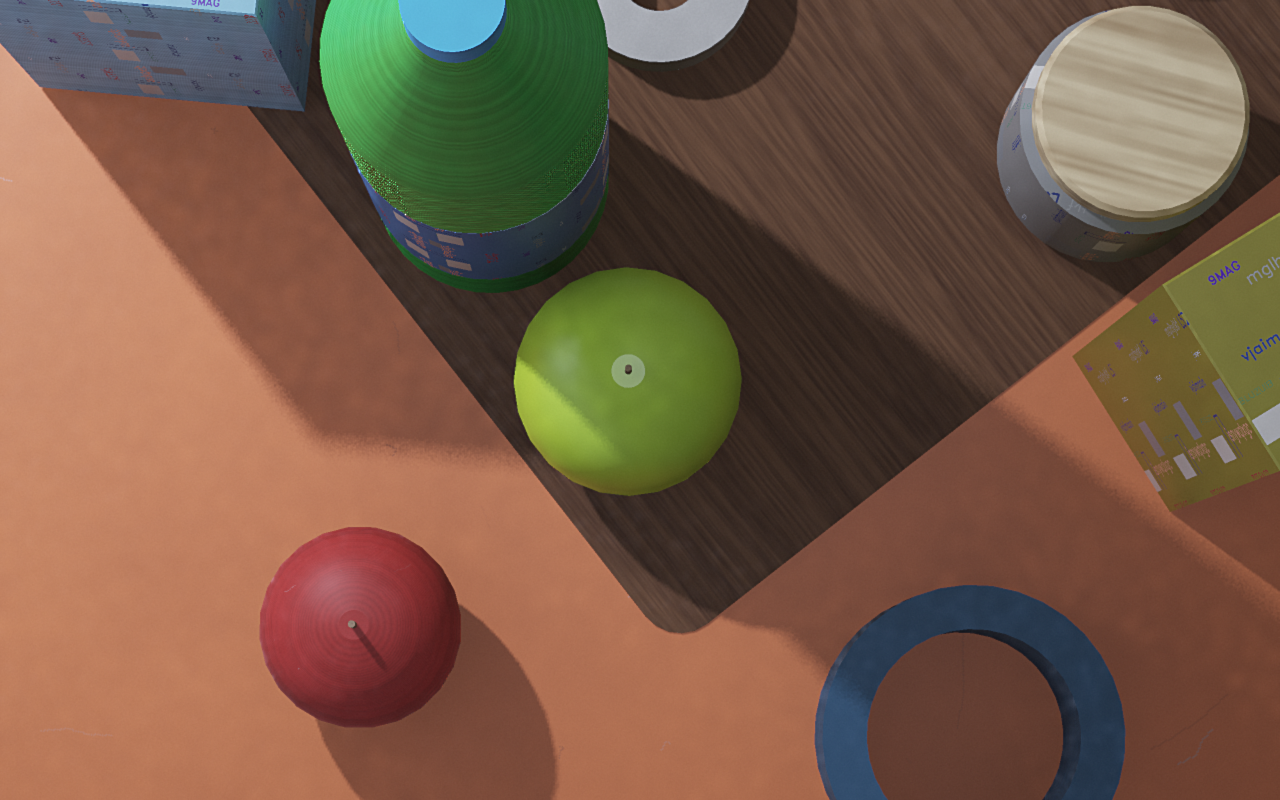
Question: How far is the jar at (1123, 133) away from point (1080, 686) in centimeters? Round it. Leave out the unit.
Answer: 20

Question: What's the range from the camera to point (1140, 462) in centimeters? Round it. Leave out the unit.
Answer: 125

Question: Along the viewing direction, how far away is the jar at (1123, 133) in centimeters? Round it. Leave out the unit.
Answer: 117

